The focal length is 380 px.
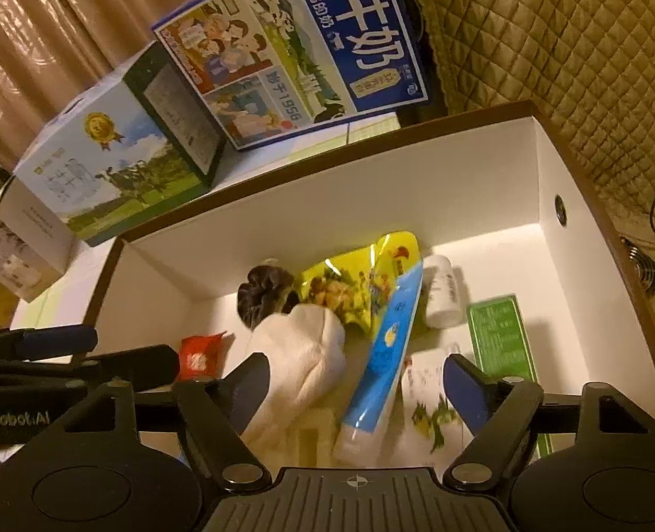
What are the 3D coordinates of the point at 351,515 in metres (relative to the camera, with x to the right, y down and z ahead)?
(0.003, 0.036, 0.048)

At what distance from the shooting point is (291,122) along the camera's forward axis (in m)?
0.48

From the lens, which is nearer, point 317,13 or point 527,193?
point 527,193

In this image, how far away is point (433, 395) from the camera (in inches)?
8.58

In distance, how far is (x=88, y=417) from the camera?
0.07 metres

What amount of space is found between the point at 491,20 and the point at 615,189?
0.38 metres

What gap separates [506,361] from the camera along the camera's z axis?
182mm

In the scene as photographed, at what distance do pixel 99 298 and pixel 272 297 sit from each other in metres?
0.14

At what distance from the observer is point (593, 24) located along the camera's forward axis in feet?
1.18

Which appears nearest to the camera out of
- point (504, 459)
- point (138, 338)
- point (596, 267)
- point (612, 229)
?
point (504, 459)

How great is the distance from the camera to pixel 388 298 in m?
0.29

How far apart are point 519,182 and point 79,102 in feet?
1.76

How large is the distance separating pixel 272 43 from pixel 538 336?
1.292ft

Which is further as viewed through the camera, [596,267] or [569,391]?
[569,391]

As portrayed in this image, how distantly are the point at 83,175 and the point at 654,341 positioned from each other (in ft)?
2.02

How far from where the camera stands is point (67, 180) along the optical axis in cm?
47.2

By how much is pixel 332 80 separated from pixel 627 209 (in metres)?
0.56

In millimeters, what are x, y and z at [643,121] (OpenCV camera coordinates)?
(492, -232, 436)

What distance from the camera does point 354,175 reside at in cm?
25.2

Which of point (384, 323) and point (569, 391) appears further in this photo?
point (384, 323)

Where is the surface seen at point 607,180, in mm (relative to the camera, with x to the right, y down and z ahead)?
(474, -148, 533)

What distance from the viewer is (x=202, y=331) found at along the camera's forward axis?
1.197 ft

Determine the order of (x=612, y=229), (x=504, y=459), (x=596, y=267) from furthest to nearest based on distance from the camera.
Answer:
(x=596, y=267) → (x=612, y=229) → (x=504, y=459)
